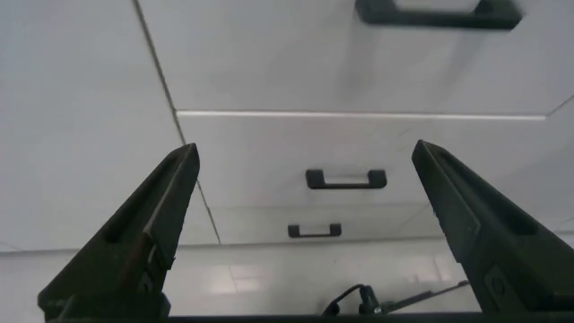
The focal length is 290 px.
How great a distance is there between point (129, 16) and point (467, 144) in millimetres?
363

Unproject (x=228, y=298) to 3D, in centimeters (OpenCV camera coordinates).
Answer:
(-12.2, 28.0, 62.0)

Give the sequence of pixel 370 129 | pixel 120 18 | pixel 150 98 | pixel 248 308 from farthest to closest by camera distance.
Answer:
1. pixel 248 308
2. pixel 370 129
3. pixel 150 98
4. pixel 120 18

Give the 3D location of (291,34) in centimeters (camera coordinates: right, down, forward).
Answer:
(0.4, -9.0, 19.8)

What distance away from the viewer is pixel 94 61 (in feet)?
0.648

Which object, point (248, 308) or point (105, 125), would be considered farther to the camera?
point (248, 308)

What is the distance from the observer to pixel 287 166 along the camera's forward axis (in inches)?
13.64

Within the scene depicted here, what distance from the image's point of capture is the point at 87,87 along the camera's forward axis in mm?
216

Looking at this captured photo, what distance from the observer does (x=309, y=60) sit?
21.9 centimetres

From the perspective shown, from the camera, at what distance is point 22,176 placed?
0.306m

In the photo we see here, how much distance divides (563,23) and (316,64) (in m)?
0.186

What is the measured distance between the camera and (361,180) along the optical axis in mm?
396

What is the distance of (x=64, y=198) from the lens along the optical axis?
14.02 inches

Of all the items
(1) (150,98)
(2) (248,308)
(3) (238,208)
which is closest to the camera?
(1) (150,98)

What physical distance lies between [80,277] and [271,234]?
50.1cm

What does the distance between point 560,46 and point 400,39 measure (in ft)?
0.465

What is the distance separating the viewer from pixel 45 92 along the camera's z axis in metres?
0.216

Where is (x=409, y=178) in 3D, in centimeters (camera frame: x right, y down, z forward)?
(17.3, 1.7, 40.6)

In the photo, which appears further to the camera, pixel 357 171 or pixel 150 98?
pixel 357 171

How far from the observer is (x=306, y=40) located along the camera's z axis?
20.3 centimetres

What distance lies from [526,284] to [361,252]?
0.662 meters

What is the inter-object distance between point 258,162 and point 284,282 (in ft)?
1.358
